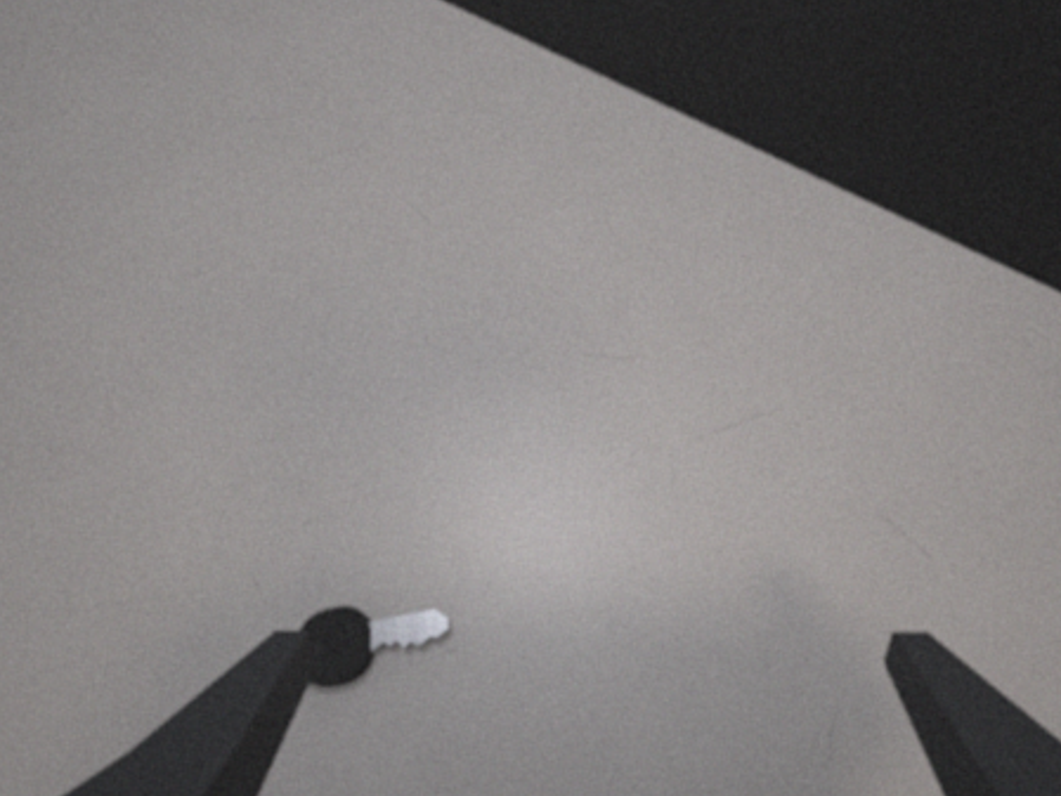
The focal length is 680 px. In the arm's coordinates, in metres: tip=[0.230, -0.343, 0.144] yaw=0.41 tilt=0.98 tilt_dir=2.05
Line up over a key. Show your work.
Key: pixel (365, 638)
Going straight down, the gripper lands at: (621, 695)
Offset right in the picture ≈ -0.061 m
Offset up in the picture ≈ 0.013 m
Picture right, in the arm's axes = (cos(yaw), sin(yaw)) = (cos(0.41), sin(0.41)) = (0.917, 0.399)
Picture up, in the arm's axes = (-sin(yaw), cos(yaw)) = (-0.399, 0.917)
Move = offset right × picture right + offset up × picture up = -0.061 × (0.917, 0.399) + 0.013 × (-0.399, 0.917) = (-0.061, -0.012) m
Target = tip + move = (0.230, -0.343) + (-0.061, -0.012) = (0.169, -0.355) m
Distance to move = √((-0.061)² + (-0.012)²) = 0.062 m
Lined up to begin with (within 0.02 m)? 0.062 ≥ 0.02, so no
